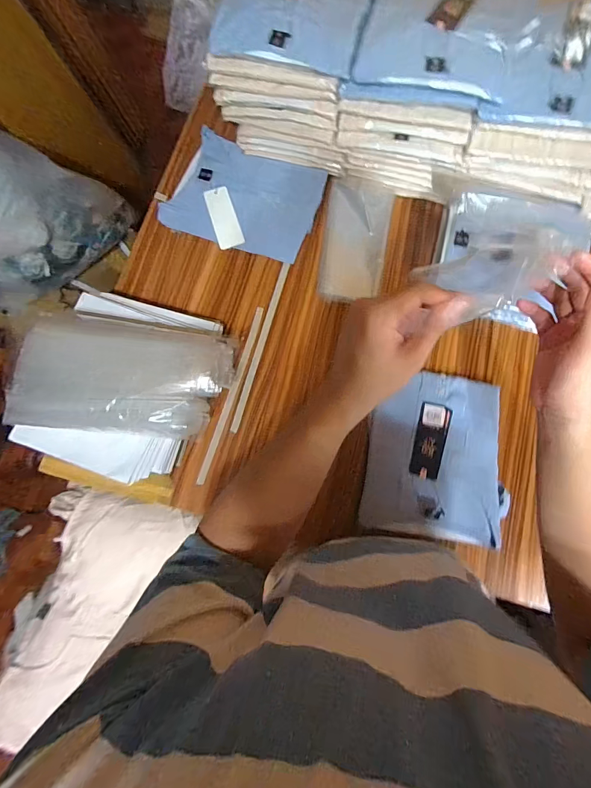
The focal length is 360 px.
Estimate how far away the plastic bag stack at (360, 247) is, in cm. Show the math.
Edge pixels: (363, 181), (342, 301)
Physical size ≈ 23.0 cm
Apparent size = √((363 - 342)² + (301 - 181)²) = 122 px
Depth = focal length · physical size / apparent size = 360 · 23.0 / 122 = 67.9 cm
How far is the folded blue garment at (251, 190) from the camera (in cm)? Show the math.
Edge pixels: (183, 176), (312, 225)
Physical size ≈ 26.4 cm
Apparent size = √((312 - 183)² + (225 - 176)²) = 138 px
Depth = focal length · physical size / apparent size = 360 · 26.4 / 138 = 68.9 cm
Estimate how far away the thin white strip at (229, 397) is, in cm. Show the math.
Edge pixels: (262, 308), (199, 485)
Physical size ≈ 32.6 cm
Apparent size = √((262 - 199)² + (485 - 308)²) = 188 px
Depth = focal length · physical size / apparent size = 360 · 32.6 / 188 = 62.4 cm
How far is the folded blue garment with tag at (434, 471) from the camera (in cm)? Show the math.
Edge pixels: (434, 372), (434, 539)
Physical size ≈ 27.5 cm
Apparent size = 539 - 372 = 167 px
Depth = focal length · physical size / apparent size = 360 · 27.5 / 167 = 59.3 cm
